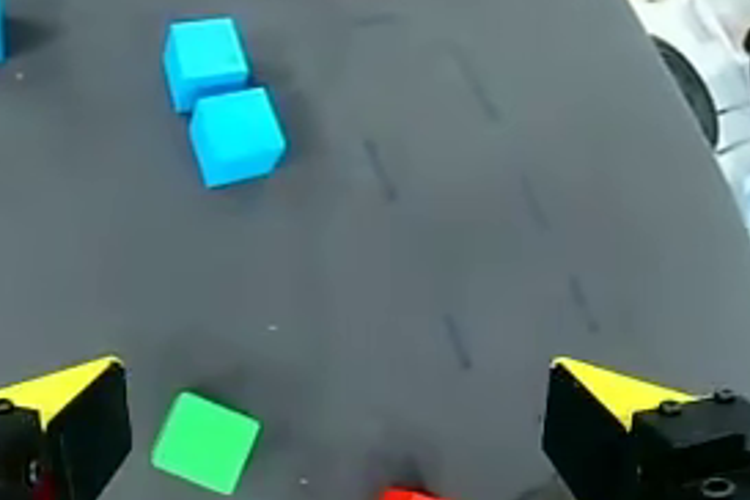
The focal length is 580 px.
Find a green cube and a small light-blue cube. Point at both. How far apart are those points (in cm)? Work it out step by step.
Green cube: at (204, 446), depth ≈ 17.8 cm
Small light-blue cube: at (204, 48), depth ≈ 24.3 cm
Offset across the image ≈ 14.8 cm
Depth offset = 24.3 − 17.8 = 6.5 cm
Straight-line distance = √(offset across the image² + depth offset²) = √(14.8² + 6.5²) = 16.2 cm
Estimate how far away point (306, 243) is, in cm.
25.7
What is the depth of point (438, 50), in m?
0.33
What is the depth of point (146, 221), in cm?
23.4
